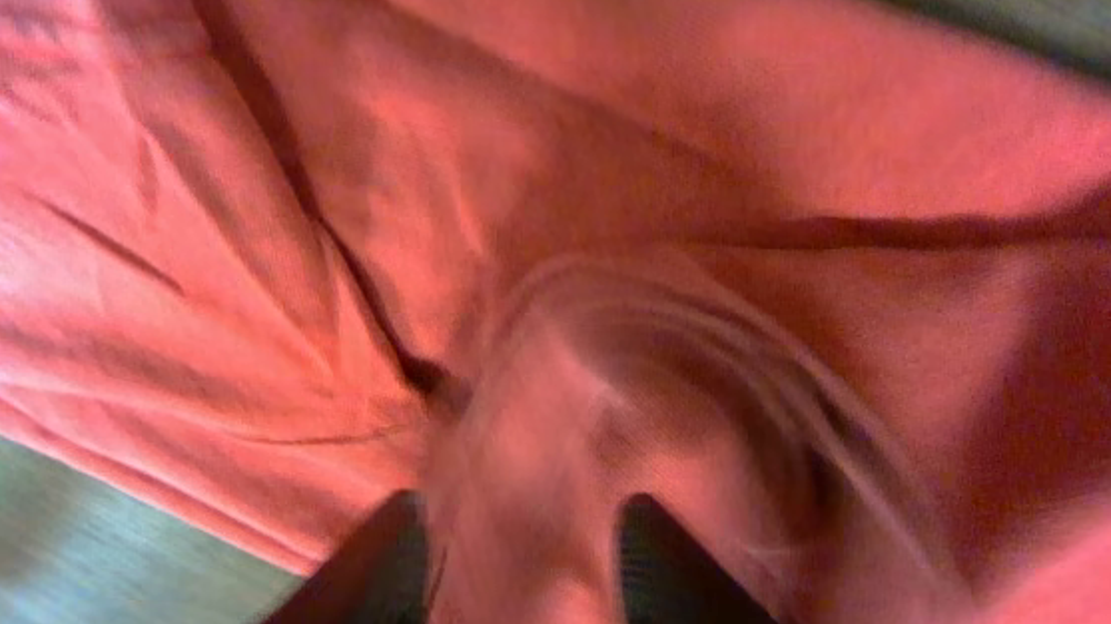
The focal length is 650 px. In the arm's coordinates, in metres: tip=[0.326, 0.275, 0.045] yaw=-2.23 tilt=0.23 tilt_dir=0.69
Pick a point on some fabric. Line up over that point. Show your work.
Fabric: at (535, 78)
Spot straight below the gripper: (566, 380)
Gap right in the image ≈ -0.009 m
Gap up in the image ≈ 0.059 m
Image right, in the arm's axes = (cos(yaw), sin(yaw)) = (cos(-2.23), sin(-2.23)) = (-0.612, -0.790)
Image up, in the arm's axes = (-sin(yaw), cos(yaw)) = (0.790, -0.612)
Move = gap right × image right + gap up × image up = -0.009 × (-0.612, -0.790) + 0.059 × (0.790, -0.612) = (0.052, -0.029) m
New position = tip + move = (0.326, 0.275) + (0.052, -0.029) = (0.378, 0.246) m
Distance to move = √(0.052² + (-0.029)²) = 0.060 m
Lined up to begin with (within 0.02 m)? 0.060 ≥ 0.02, so no
